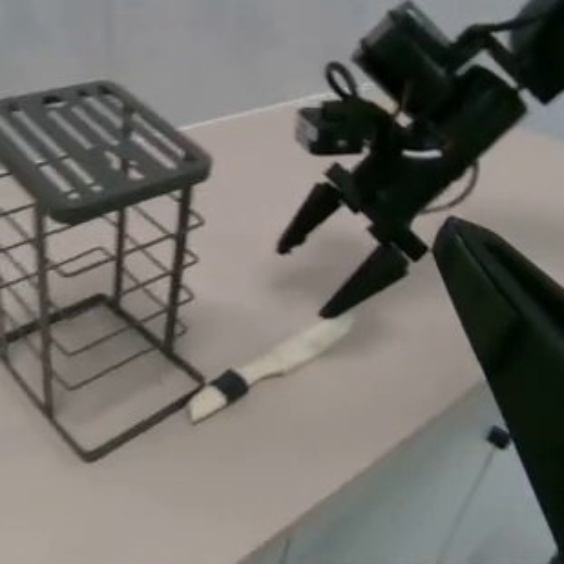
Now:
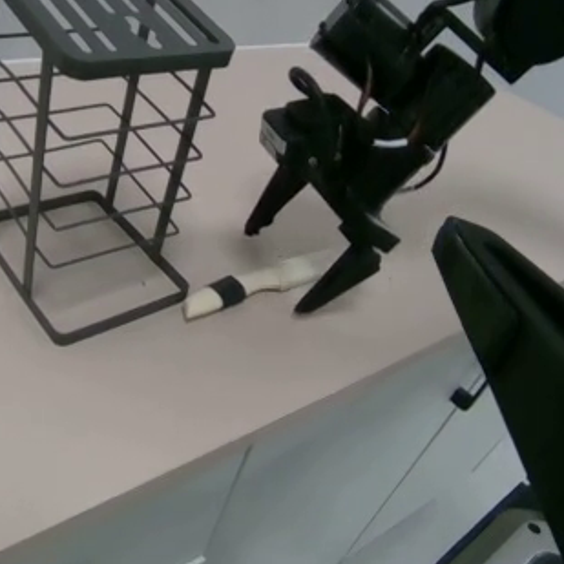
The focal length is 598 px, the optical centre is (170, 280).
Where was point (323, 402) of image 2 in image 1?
[354, 481]
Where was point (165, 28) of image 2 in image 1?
[143, 156]
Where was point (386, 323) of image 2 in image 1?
[405, 386]
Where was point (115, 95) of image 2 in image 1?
hidden
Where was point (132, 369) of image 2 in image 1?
[160, 477]
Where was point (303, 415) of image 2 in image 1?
[336, 498]
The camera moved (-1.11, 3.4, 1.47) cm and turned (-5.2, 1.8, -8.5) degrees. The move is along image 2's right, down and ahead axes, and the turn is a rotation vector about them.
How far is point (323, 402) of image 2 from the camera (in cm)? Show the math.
In image 1: (354, 481)
Lens distortion: small
Corrected for the turn = (354, 481) rotated by (5.2, -1.8, 8.5) degrees = (302, 443)
Parallax in y = 443 - 402 = 41 px
Pixels from centre = 443 - 280 = 163 px
Depth = (focal length * move down - pixels from centre * move ahead) / parallax = (598 * 3.4 - 163 * 1.47) / 41 = (2033.2 - 239.61) / 41 = 1793.59 / 41 = 43.7 cm
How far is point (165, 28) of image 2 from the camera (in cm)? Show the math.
In image 1: (143, 156)
Lens distortion: small
Corrected for the turn = (143, 156) rotated by (5.2, -1.8, 8.5) degrees = (147, 94)
Parallax in y = 94 - 28 = 66 px
Pixels from centre = 94 - 280 = -186 px
Depth = (focal length * move down - pixels from centre * move ahead) / parallax = (598 * 3.4 - (-186) * 1.47) / 66 = (2033.2 - (-273.42)) / 66 = 2306.62 / 66 = 34.9 cm
